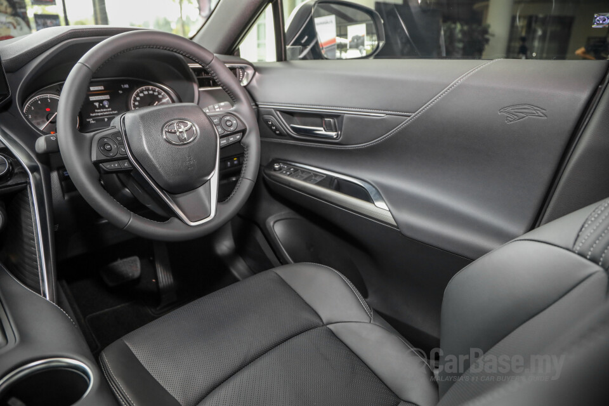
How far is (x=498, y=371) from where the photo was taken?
41 cm

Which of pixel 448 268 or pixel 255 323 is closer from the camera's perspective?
pixel 255 323

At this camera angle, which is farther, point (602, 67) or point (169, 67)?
point (169, 67)

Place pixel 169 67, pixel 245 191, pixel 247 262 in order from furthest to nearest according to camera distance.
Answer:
pixel 247 262 → pixel 169 67 → pixel 245 191

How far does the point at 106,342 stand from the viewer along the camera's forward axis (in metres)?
1.54

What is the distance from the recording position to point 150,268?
1729 mm

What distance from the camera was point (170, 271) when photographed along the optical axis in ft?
5.65

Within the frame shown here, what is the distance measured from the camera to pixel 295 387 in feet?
2.65

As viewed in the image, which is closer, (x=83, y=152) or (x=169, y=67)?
(x=83, y=152)

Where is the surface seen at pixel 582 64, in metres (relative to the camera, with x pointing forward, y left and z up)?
(1.06, -0.68, 0.34)

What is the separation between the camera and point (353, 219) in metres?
1.36

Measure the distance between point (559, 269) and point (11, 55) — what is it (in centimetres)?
127

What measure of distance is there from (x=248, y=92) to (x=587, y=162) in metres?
1.15

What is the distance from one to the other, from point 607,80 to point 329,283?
80cm

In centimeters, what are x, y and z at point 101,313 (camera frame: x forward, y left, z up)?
(164, 76, -41)

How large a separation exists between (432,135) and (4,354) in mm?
1064

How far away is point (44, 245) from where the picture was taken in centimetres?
100

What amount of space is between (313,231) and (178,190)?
0.66 meters

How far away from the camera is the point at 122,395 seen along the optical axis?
0.80 meters

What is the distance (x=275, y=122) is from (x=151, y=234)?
0.76 meters

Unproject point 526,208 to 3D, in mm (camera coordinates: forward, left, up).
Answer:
(1051, -537, -13)

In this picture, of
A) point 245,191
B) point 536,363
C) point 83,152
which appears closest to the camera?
point 536,363

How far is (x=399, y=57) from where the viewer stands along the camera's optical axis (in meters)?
1.46
